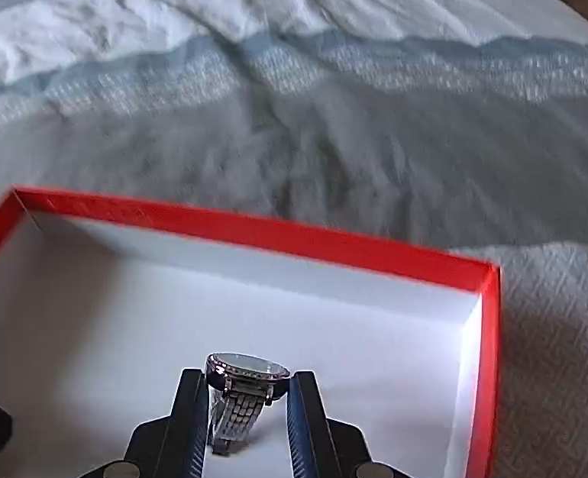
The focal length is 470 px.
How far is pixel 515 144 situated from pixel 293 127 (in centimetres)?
13.3

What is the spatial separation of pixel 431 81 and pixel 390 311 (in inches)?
8.06

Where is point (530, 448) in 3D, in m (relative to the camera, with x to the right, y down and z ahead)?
(0.083, 0.070, 0.137)

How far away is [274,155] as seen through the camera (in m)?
0.249

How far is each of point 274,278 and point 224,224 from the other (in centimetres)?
2.9

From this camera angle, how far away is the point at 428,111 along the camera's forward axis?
28.0 cm

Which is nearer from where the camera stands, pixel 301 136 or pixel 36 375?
pixel 36 375

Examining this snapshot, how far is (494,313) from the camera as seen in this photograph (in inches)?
5.30

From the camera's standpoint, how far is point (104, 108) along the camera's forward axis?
0.315 meters

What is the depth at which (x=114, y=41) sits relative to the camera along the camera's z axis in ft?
1.369

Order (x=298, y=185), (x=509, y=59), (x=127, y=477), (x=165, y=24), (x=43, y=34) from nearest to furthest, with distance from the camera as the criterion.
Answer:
1. (x=127, y=477)
2. (x=298, y=185)
3. (x=509, y=59)
4. (x=165, y=24)
5. (x=43, y=34)

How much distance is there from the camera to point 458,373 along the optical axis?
0.513 ft

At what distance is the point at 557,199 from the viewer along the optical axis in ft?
0.726

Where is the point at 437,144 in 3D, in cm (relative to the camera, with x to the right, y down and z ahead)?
(8.0, -5.3, 25.2)

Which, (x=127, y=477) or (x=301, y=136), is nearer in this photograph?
(x=127, y=477)

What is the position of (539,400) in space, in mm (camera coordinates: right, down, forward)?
(91, 57, 148)

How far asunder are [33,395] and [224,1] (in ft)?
1.488

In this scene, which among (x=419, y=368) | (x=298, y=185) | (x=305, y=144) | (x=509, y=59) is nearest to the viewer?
(x=419, y=368)

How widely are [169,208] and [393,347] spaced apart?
3.80 inches

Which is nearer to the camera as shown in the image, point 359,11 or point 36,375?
point 36,375

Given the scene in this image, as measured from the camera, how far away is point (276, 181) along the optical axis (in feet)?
0.759

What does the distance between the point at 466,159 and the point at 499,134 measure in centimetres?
4.4

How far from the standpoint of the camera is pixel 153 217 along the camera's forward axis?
17.2 cm
